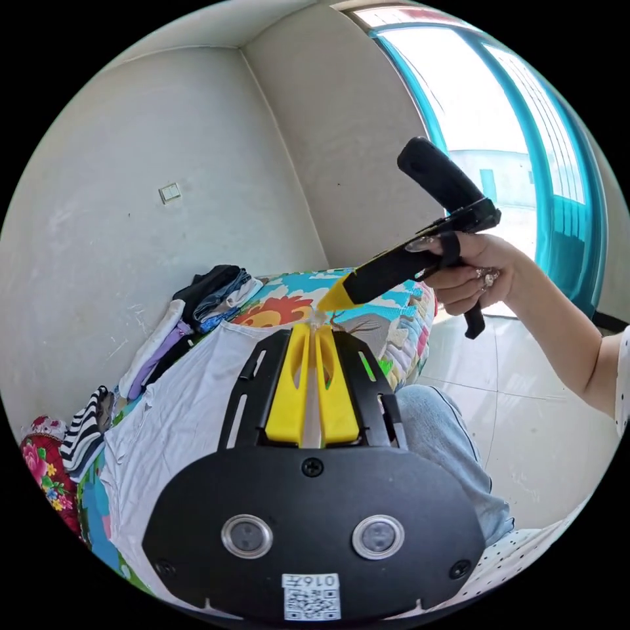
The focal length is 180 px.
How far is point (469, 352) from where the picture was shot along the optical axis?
1.049m

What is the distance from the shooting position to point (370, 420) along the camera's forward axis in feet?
0.209

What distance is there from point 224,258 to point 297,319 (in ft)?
2.873

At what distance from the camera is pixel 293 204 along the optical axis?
1419 millimetres

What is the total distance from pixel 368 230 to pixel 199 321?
1.364m

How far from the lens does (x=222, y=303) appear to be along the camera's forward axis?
0.750m

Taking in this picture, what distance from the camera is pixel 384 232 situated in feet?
4.249

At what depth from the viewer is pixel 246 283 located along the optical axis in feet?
2.792

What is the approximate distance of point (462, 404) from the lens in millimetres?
818

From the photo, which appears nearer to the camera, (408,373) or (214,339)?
(408,373)

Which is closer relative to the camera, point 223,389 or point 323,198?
point 223,389

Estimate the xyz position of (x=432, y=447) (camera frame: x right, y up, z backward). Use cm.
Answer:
(20.3, -22.3, -24.1)

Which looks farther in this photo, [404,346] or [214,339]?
[214,339]

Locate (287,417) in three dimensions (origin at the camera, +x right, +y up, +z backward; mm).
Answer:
(-12, -37, -66)

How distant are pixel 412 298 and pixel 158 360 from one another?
0.942m

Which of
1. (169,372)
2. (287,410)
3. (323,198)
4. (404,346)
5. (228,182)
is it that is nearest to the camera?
(287,410)

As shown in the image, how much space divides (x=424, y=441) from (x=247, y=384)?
1.106 feet

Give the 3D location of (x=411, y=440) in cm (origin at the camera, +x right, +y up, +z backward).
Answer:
(16.6, -20.9, -26.2)

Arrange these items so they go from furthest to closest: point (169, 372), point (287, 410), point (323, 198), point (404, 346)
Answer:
1. point (323, 198)
2. point (169, 372)
3. point (404, 346)
4. point (287, 410)

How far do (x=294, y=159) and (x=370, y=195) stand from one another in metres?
0.773

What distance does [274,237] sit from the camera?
4.436ft

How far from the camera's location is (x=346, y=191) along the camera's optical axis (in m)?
1.239
